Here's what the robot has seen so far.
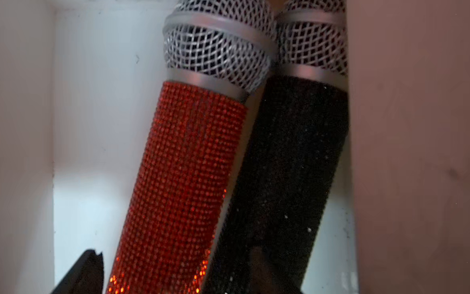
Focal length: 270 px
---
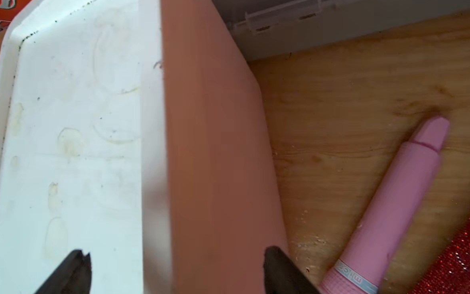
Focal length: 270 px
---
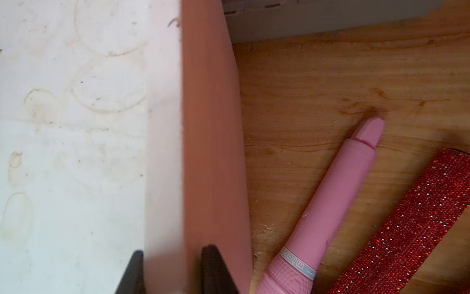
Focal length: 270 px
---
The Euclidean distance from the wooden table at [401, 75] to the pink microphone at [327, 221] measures 0.182 m.
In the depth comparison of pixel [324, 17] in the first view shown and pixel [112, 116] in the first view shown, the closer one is pixel [324, 17] in the first view shown.
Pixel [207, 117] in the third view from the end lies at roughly 0.097 m from the camera.
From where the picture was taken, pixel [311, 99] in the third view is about 0.360 m away.
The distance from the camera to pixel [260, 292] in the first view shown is 0.094 m.
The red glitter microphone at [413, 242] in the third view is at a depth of 0.300 m.
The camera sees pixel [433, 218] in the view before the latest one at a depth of 0.322 m.
